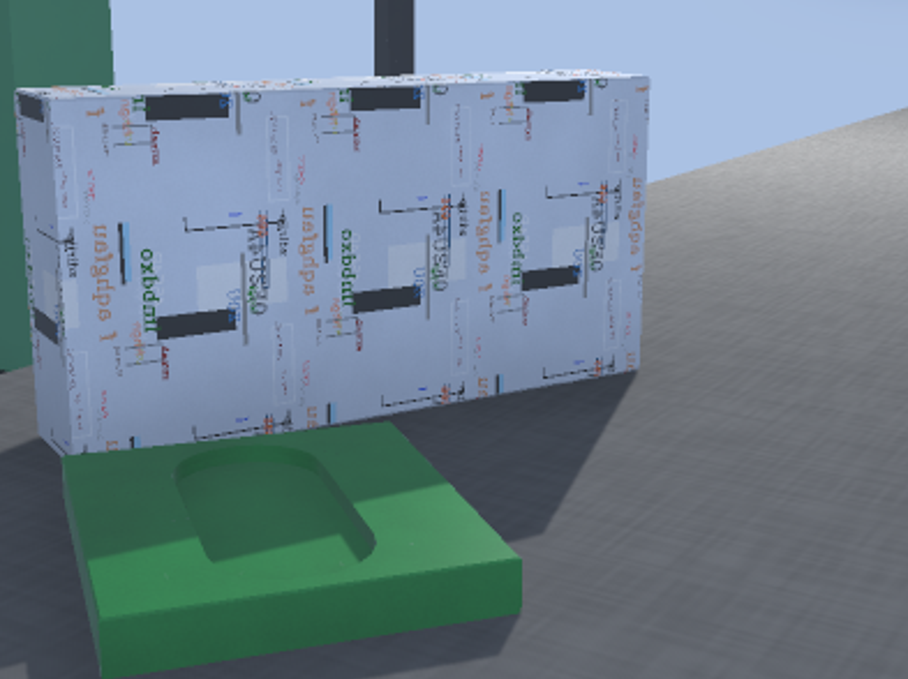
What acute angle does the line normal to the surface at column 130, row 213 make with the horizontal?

~0 deg

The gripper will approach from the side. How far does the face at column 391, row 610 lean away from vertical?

~0 deg

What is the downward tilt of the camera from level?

~15 deg

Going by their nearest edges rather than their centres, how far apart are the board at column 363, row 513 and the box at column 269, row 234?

~2.1 cm

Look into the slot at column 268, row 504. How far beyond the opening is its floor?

~0.5 cm

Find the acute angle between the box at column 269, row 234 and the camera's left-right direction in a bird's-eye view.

~31 deg

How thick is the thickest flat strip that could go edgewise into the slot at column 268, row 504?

~3.6 cm

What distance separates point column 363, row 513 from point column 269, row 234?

~10.6 cm

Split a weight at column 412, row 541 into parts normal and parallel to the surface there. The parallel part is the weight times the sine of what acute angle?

~0 deg

